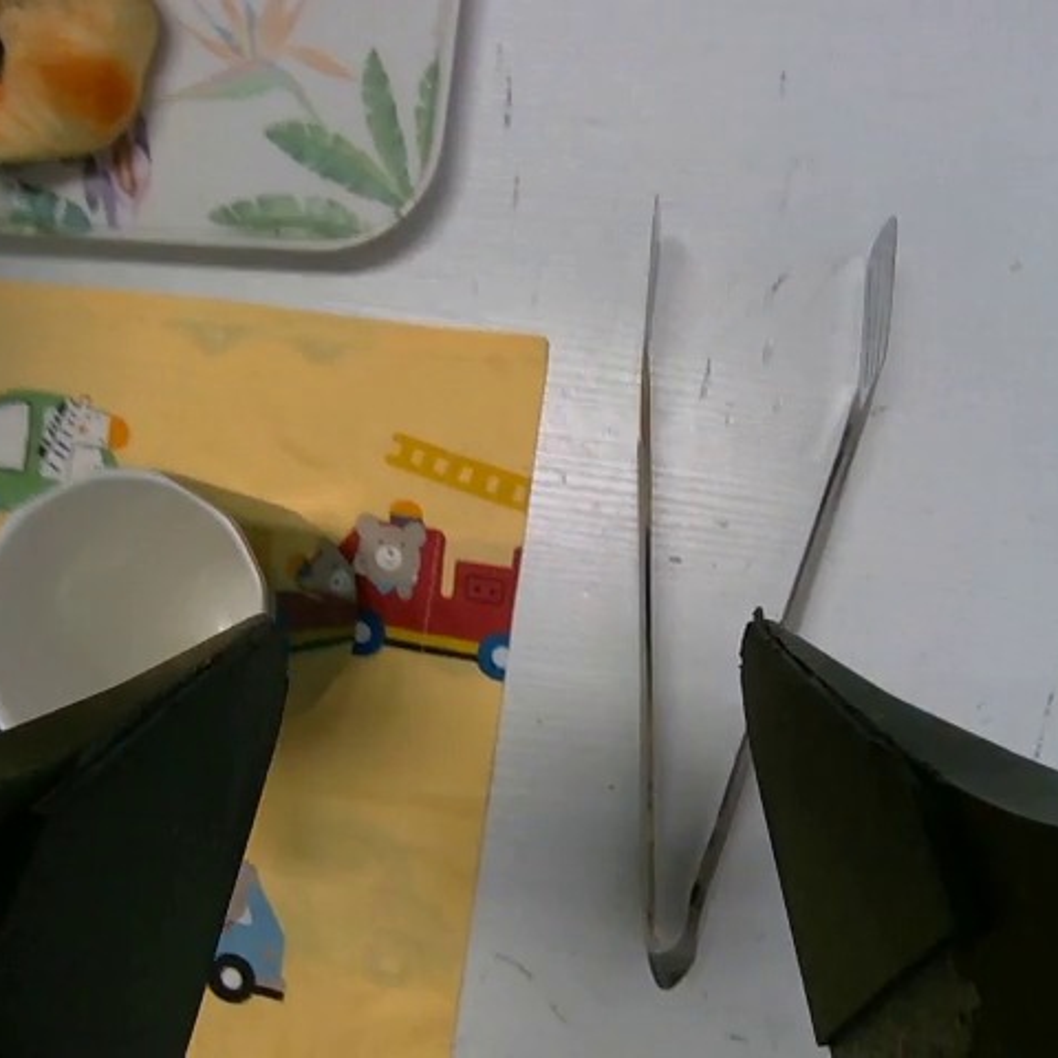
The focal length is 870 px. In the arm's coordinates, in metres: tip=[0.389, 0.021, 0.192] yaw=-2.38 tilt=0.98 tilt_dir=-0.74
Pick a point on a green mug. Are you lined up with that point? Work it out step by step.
Green mug: at (109, 591)
Spot straight below the gripper: (584, 630)
Offset right in the image ≈ -0.118 m
Offset up in the image ≈ 0.010 m
Image right, in the arm's axes = (cos(yaw), sin(yaw)) = (cos(-2.38), sin(-2.38)) = (-0.724, -0.690)
Image up, in the arm's axes = (-sin(yaw), cos(yaw)) = (0.690, -0.724)
Move = offset right * image right + offset up * image up = -0.118 * (-0.724, -0.690) + 0.010 * (0.690, -0.724) = (0.092, 0.074) m
Target = tip + move = (0.389, 0.021) + (0.092, 0.074) = (0.481, 0.095) m
Distance to move = sqrt(0.092^2 + 0.074^2) = 0.118 m
Lined up (within 0.02 m)? 0.118 >= 0.02, so no
